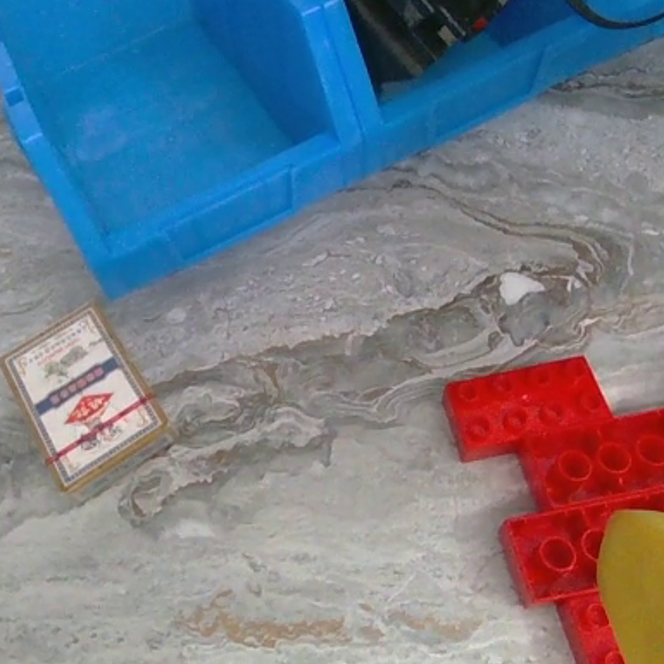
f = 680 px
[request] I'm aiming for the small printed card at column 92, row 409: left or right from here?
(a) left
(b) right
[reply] (a)
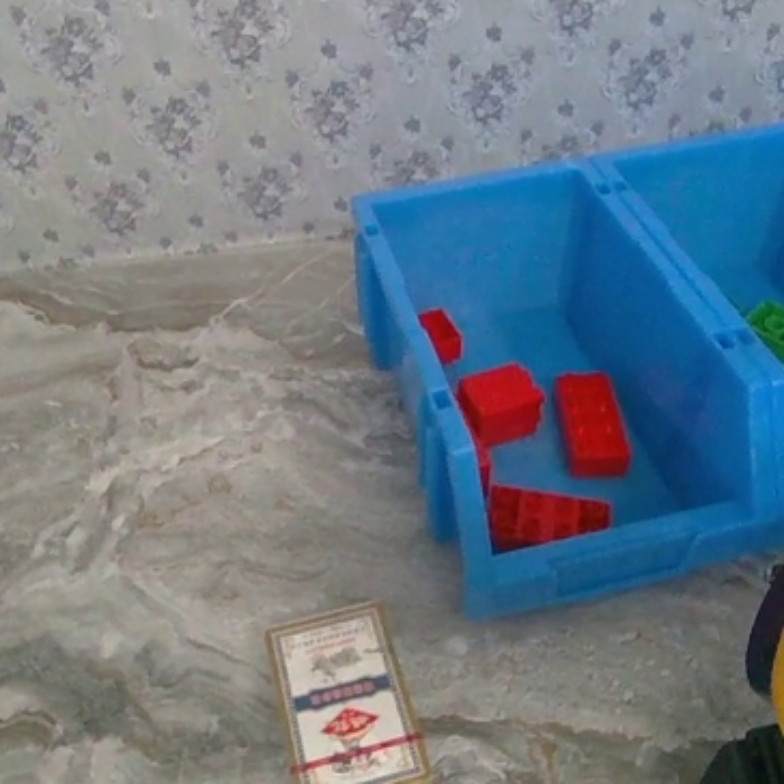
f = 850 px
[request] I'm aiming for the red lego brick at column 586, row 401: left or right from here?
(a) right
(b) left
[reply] (a)
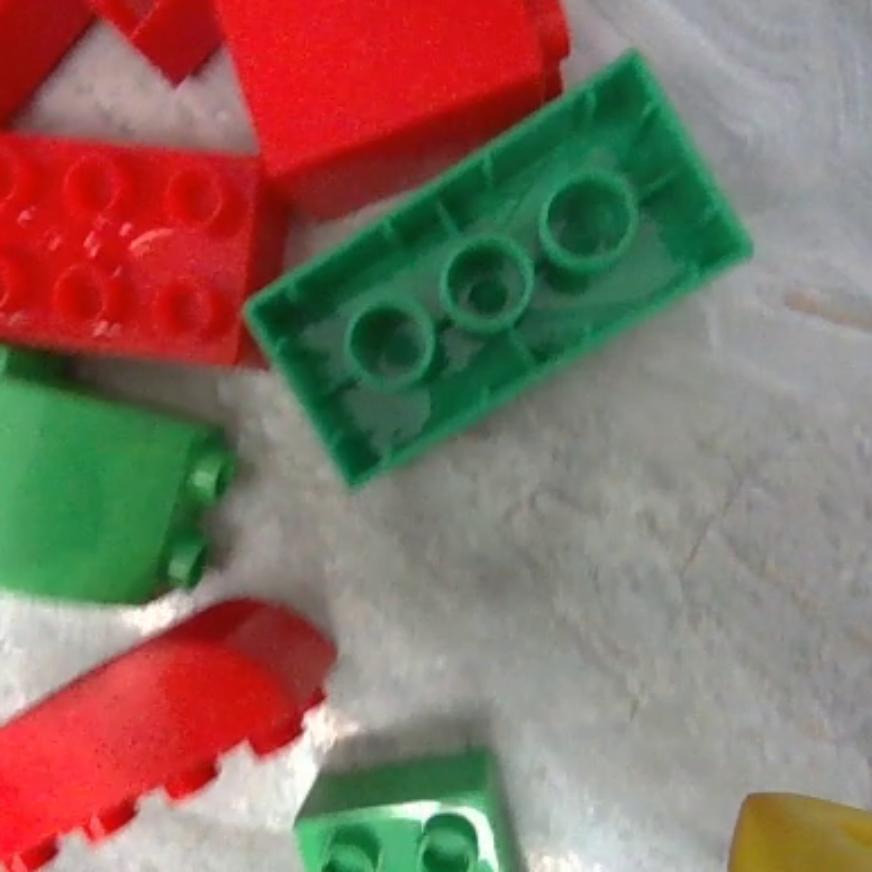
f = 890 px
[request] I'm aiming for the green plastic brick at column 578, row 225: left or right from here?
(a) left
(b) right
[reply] (b)
